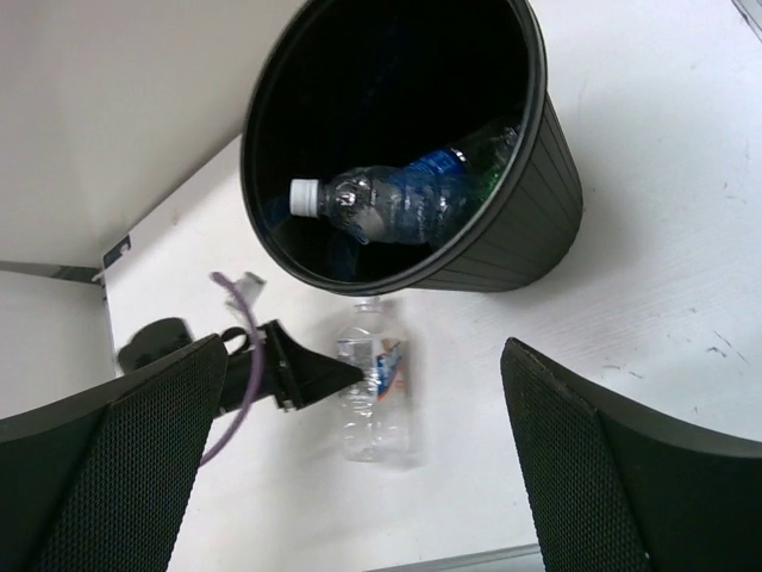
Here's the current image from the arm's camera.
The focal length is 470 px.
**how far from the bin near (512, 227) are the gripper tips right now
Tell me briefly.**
From the fingertips, the distance to the bin near (512, 227) comes to 0.195 m.

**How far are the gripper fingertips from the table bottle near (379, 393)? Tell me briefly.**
The straight-line distance between the gripper tips and the table bottle near (379, 393) is 0.401 m.

